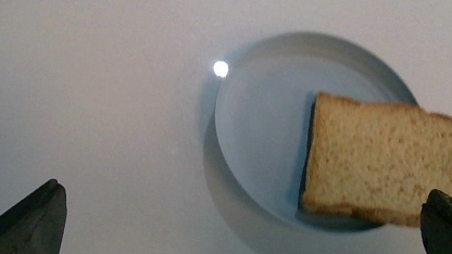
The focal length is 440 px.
If the gripper must move away from the bread located at (388,160), should it shift right or left in this view?
A: right
B: left
=> B
If the bread located at (388,160) were dragged vertically to the bottom of the photo, would the bottom-right quarter contain it?
A: no
B: yes
=> B
